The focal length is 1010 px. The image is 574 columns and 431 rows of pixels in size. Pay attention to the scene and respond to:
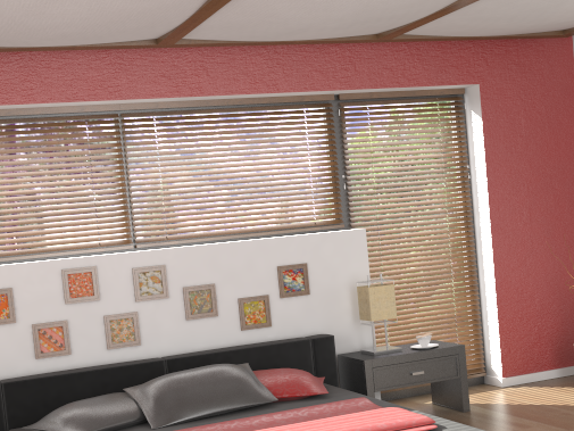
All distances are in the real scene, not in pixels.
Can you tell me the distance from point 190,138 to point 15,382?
191cm

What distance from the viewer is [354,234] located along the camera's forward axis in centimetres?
648

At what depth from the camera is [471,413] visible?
6.17 m

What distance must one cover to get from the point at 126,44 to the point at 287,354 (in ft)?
6.66

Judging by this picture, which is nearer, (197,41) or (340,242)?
(197,41)

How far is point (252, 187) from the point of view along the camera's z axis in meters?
6.53

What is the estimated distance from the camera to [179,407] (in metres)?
5.16

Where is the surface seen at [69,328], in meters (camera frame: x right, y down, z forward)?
(-1.25, 0.65, 5.81)

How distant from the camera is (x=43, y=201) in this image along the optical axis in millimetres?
6071

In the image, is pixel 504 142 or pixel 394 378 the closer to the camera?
pixel 394 378

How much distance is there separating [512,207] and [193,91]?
7.82 ft

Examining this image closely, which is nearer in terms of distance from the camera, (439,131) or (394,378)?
(394,378)

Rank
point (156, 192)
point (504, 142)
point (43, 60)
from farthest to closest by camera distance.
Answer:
point (504, 142) > point (156, 192) > point (43, 60)

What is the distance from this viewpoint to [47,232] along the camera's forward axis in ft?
19.9

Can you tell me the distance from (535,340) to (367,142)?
184cm

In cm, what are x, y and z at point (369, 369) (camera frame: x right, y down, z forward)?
(50, 92, 600)

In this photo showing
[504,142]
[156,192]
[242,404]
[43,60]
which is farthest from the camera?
[504,142]

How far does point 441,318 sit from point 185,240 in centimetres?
191

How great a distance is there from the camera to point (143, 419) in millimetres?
5200

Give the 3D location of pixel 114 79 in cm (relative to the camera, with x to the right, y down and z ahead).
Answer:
(-102, -80, 607)

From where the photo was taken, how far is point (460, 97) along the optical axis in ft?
23.4

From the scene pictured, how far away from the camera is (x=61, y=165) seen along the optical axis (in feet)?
20.1

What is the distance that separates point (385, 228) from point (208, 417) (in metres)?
2.19
